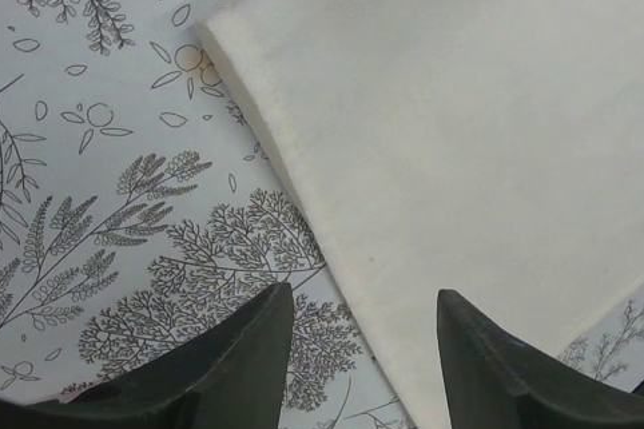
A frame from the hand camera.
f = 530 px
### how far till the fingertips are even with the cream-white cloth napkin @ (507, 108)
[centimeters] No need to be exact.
12

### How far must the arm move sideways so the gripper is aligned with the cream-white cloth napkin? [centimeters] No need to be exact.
7 to the right

